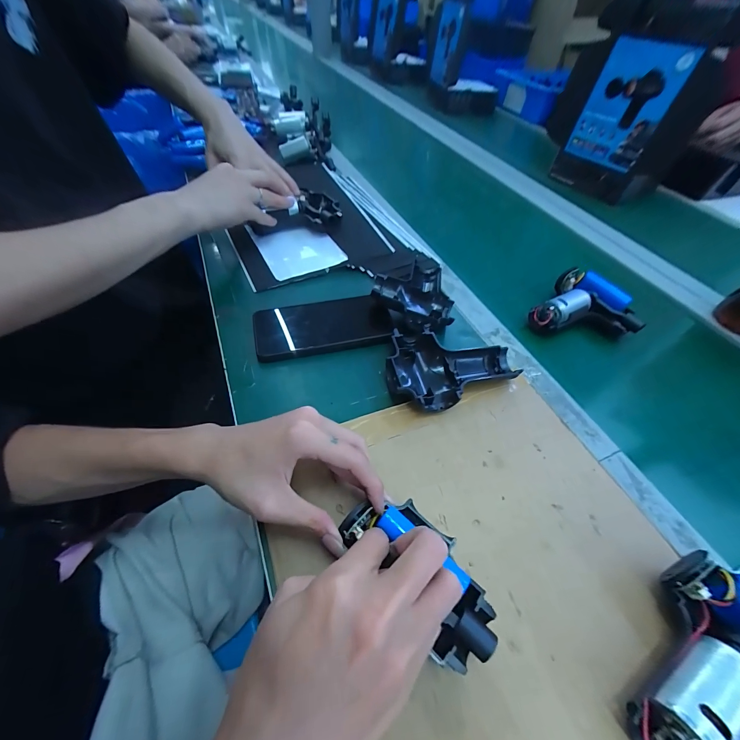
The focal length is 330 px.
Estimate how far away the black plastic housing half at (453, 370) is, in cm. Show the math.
Endpoints: (393, 346), (522, 371)
Physical size ≈ 14.4 cm
Apparent size = √((522 - 393)² + (371 - 346)²) = 131 px
Depth = focal length × physical size / apparent size = 330 × 14.4 / 131 = 36.3 cm
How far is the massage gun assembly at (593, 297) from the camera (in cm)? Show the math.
Endpoints: (527, 320), (645, 324)
Physical size ≈ 15.8 cm
Apparent size = √((645 - 527)² + (324 - 320)²) = 118 px
Depth = focal length × physical size / apparent size = 330 × 15.8 / 118 = 44.2 cm
